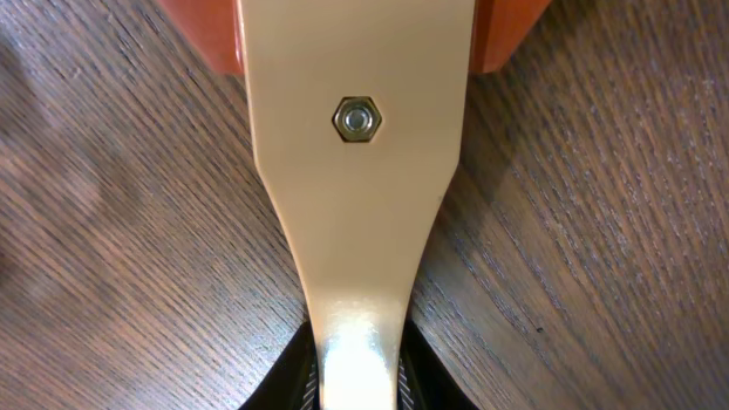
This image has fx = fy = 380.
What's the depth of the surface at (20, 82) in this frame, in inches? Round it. ~3 inches
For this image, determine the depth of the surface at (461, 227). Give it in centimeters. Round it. ~9 centimeters
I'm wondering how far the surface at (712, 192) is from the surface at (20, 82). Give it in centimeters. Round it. ~15 centimeters
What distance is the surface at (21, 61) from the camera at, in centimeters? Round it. ~7 centimeters
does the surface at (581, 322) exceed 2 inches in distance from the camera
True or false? True
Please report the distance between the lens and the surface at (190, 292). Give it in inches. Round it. ~4 inches
